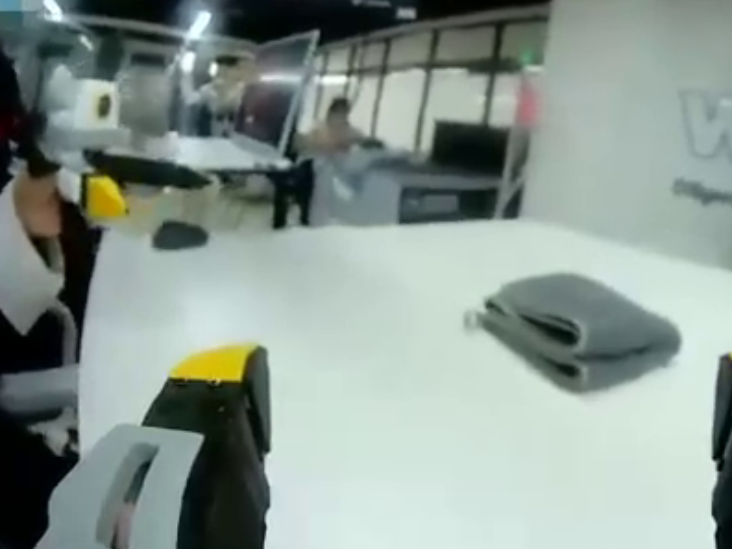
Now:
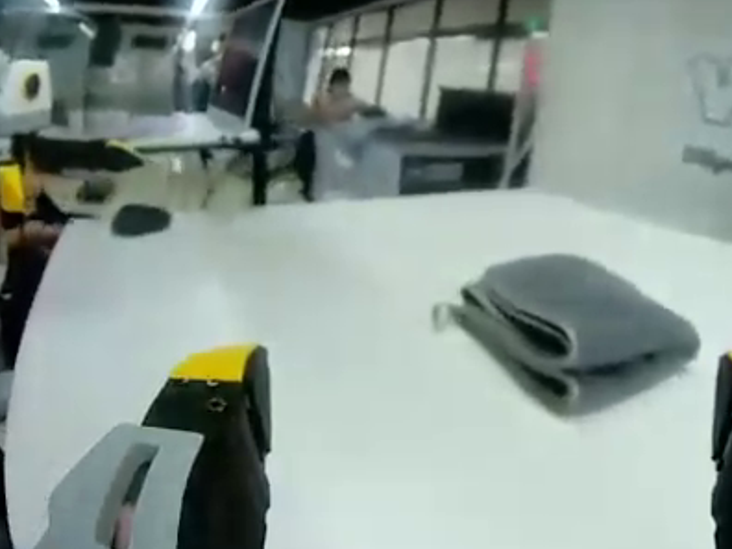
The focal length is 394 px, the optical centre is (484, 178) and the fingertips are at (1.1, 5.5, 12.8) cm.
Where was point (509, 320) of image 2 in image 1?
[528, 321]
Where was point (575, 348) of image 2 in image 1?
[584, 338]
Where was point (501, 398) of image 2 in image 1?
[521, 387]
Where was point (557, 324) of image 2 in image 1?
[569, 320]
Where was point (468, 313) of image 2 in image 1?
[492, 318]
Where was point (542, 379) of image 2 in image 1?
[557, 366]
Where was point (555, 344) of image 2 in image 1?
[568, 336]
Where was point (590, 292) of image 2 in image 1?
[594, 301]
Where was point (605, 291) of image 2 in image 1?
[606, 301]
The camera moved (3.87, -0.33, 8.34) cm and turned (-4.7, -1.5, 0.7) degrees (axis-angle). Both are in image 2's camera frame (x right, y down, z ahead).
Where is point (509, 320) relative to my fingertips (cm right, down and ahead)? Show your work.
Same point in image 1: (528, 321)
Lens distortion: too large to triangulate
Estimated depth: about 32.0 cm
Right of the camera: about 2.2 cm
Down from the camera: about 12.2 cm
Offset = (right, down, depth) - fingertips = (2.2, 12.2, 32.0) - (1.1, 5.5, 12.8) = (1.1, 6.7, 19.2) cm
Between the fingers? no
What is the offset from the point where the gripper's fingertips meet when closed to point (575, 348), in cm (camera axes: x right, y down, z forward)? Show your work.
Same point in image 1: (584, 338)
Lens distortion: noticeable, but triangulation still works here
With the camera's turn undone = (584, 338) rotated by (4.7, 1.5, -0.7) degrees = (594, 301)
Parallax in y = 301 - 348 = -47 px
Pixels from centre = 301 - 178 = 123 px
Depth = (focal length * move down - pixels from centre * move ahead) / parallax = (394 * (-0.33) - 123 * 8.34) / (-47) = (-130.02 - 1025.82) / (-47) = -1155.84 / (-47) = 24.6 cm
Right of the camera: about 6.3 cm
Down from the camera: about 11.7 cm
Offset = (right, down, depth) - fingertips = (6.3, 11.7, 24.6) - (1.1, 5.5, 12.8) = (5.2, 6.2, 11.8) cm
Between the fingers? no
